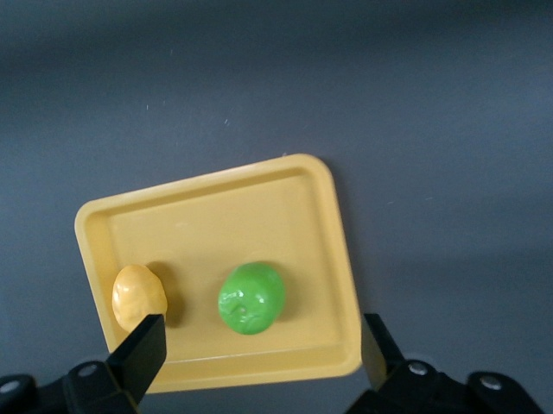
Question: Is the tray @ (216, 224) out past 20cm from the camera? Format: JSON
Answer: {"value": true}

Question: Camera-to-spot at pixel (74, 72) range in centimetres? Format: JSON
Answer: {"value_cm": 41.8}

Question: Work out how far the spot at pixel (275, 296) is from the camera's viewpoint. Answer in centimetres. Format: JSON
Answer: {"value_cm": 37.2}

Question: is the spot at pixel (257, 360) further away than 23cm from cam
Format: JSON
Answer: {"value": true}

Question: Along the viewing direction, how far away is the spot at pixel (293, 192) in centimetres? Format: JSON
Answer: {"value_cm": 39.3}

